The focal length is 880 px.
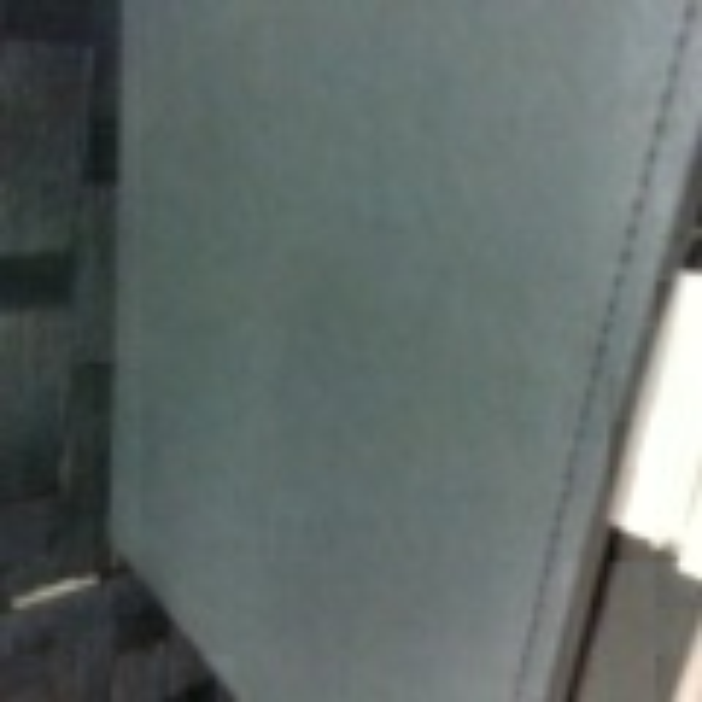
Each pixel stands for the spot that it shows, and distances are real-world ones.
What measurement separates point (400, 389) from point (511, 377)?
28 mm

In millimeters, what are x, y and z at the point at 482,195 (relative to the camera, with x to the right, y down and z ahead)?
(16, -29, 142)

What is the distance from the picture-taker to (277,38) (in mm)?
180

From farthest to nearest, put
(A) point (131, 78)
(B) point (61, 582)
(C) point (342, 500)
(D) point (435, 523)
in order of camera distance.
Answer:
(B) point (61, 582) → (A) point (131, 78) → (C) point (342, 500) → (D) point (435, 523)

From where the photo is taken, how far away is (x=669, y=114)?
0.383 feet

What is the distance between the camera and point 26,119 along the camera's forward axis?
36.2 centimetres

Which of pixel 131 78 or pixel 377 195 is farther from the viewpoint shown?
pixel 131 78

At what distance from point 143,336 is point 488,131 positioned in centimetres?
14.4

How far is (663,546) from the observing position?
0.139 m

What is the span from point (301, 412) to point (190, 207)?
65 millimetres

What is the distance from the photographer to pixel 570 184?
129mm

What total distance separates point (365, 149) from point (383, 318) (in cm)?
3.1

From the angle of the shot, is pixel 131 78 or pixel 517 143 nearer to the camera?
pixel 517 143

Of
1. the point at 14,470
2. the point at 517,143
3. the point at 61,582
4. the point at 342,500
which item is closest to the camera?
the point at 517,143

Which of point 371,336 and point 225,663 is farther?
point 225,663

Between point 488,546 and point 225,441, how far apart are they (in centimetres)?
9.0

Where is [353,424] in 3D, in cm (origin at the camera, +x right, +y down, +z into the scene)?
(-0.5, 0.9, 17.7)

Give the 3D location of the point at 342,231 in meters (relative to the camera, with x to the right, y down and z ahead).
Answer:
(-0.007, -0.029, 0.171)

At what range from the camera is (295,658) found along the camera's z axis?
0.209m

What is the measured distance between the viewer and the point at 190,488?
0.793ft

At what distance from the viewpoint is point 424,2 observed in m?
0.146

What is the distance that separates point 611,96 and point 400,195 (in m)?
0.045

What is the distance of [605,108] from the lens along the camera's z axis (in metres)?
0.123
